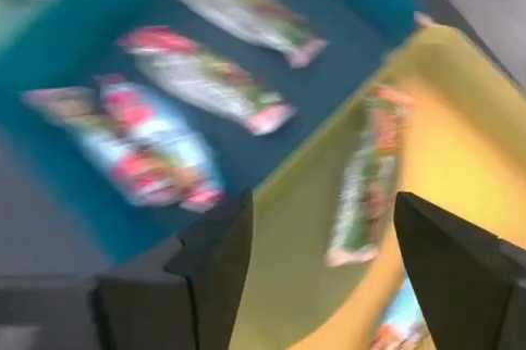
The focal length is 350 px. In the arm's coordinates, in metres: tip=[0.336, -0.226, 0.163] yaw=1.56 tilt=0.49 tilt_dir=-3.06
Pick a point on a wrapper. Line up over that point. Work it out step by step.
Wrapper: pixel (206, 79)
Where the gripper would land: (316, 203)
Offset right in the image ≈ -0.083 m
Offset up in the image ≈ 0.093 m
Image right, in the arm's axes = (cos(yaw), sin(yaw)) = (cos(1.56), sin(1.56)) = (0.011, 1.000)
Image up, in the arm's axes = (-sin(yaw), cos(yaw)) = (-1.000, 0.011)
Move = offset right × image right + offset up × image up = -0.083 × (0.011, 1.000) + 0.093 × (-1.000, 0.011) = (-0.094, -0.082) m
Target = tip + move = (0.336, -0.226) + (-0.094, -0.082) = (0.242, -0.308) m
Length of the move = √((-0.094)² + (-0.082)²) = 0.125 m
Already lined up (within 0.02 m)? 0.125 ≥ 0.02, so no
